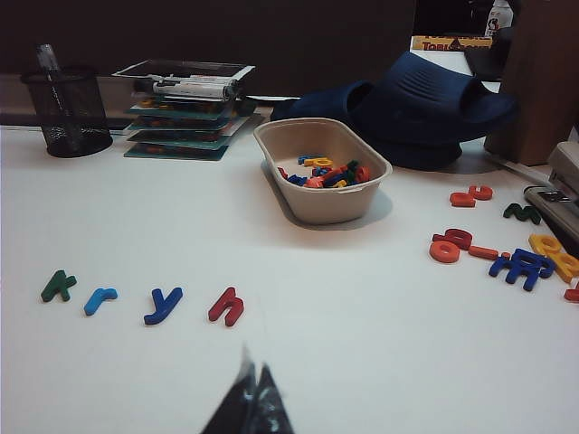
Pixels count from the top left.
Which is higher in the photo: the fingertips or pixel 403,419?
The fingertips
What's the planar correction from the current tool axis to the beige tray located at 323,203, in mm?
30 mm to the right / 104 mm down
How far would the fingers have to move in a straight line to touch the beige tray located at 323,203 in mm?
About 284 mm
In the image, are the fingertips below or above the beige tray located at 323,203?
Below
